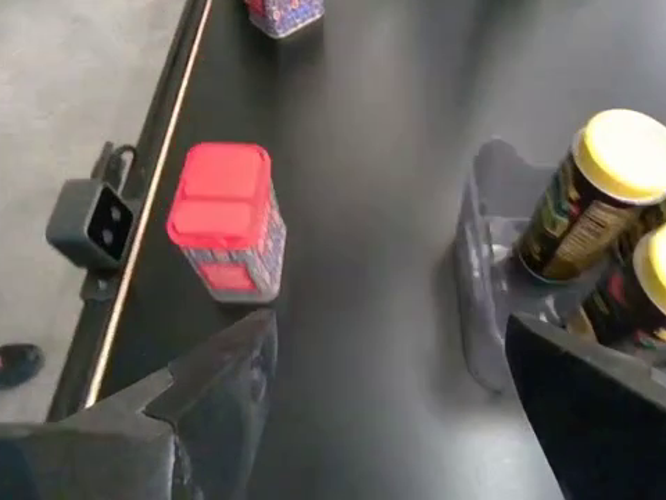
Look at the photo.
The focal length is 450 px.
Q: Who's farther from the camera here, point (x=451, y=311) or point (x=430, y=132)?
A: point (x=430, y=132) B: point (x=451, y=311)
A: A: point (x=430, y=132)
Q: Depth ordering question: point (x=90, y=125) in front of point (x=444, y=253) relative to the camera?
A: Yes B: No
A: B: No
Q: Find the distance between point (x=247, y=61) and the camera.
A: 42 centimeters B: 25 centimeters C: 71 centimeters D: 15 centimeters
A: A: 42 centimeters
Q: Give the depth of point (x=497, y=247) relative to the camera.
A: 31 centimeters B: 49 centimeters
A: A: 31 centimeters
Q: Point (x=125, y=156) — depth?
A: 24 centimeters B: 39 centimeters
A: B: 39 centimeters
Q: Roughly how far is point (x=90, y=125) from point (x=247, y=61) in the actual scene?
A: 29 centimeters B: 129 centimeters C: 47 centimeters D: 78 centimeters
A: B: 129 centimeters
Q: How far off is point (x=497, y=247) from point (x=125, y=156)?
A: 21 centimeters B: 45 centimeters C: 66 centimeters D: 31 centimeters
A: D: 31 centimeters
Q: I'd like to know the distance between point (x=451, y=311) and point (x=430, y=132).
A: 30 centimeters B: 16 centimeters
A: B: 16 centimeters
